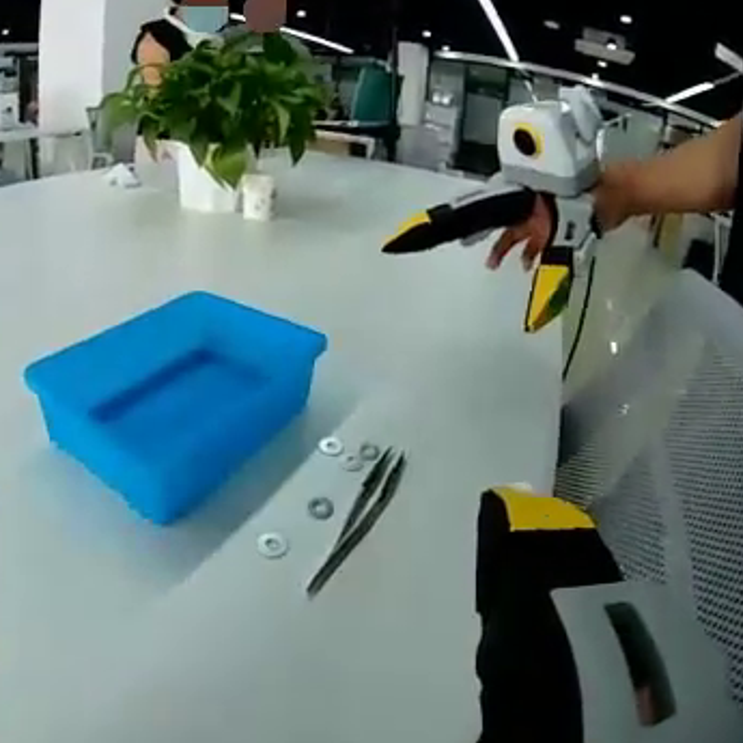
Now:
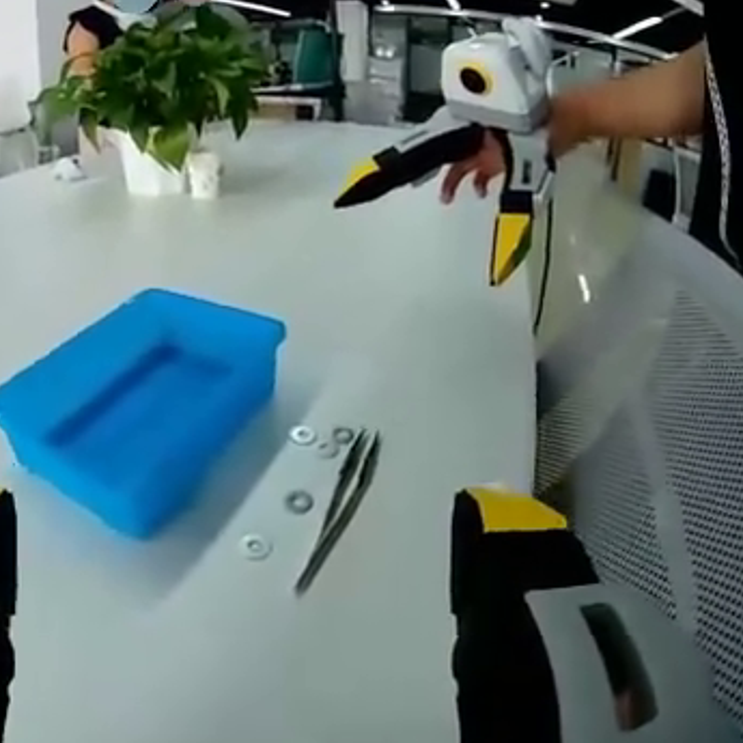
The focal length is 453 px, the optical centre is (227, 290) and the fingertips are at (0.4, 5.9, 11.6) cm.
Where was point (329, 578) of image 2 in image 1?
[342, 582]
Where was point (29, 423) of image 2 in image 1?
[65, 399]
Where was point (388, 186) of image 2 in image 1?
[438, 240]
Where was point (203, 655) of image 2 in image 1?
[210, 643]
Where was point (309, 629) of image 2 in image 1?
[320, 627]
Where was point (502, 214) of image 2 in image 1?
[542, 265]
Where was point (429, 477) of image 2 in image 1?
[448, 498]
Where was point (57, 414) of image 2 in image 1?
[94, 395]
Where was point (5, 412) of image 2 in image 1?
[43, 385]
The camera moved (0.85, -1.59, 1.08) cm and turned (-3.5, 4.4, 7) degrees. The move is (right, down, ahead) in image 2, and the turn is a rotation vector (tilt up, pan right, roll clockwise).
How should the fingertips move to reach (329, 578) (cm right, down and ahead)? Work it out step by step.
Match in image 1: (342, 582)
Lens distortion: large, but it mostly cancels out here
Corrected for the turn = (342, 582) rotated by (3.5, -4.4, -7) degrees = (333, 526)
Parallax in y = 526 - 578 = -52 px
Pixels from centre = 526 - 290 = 236 px
Depth = (focal length × move down - pixels from centre × move ahead) / parallax = (453 × (-1.59) - 236 × 1.08) / (-52) = (-720.27 - 254.88) / (-52) = -975.15 / (-52) = 18.8 cm
Right of the camera ≈ 5.1 cm
Down from the camera ≈ 14.4 cm
Offset = (right, down, depth) - fingertips = (5.1, 14.4, 18.8) - (0.4, 5.9, 11.6) = (4.7, 8.5, 7.2) cm
Between the fingers? no
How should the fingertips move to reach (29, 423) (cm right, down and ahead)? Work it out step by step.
Match in image 1: (65, 399)
Lens distortion: too large to triangulate
Depth ≈ 25.9 cm
Right of the camera ≈ -12.6 cm
Down from the camera ≈ 8.4 cm
Offset = (right, down, depth) - fingertips = (-12.6, 8.4, 25.9) - (0.4, 5.9, 11.6) = (-13.0, 2.5, 14.3) cm
Between the fingers? no
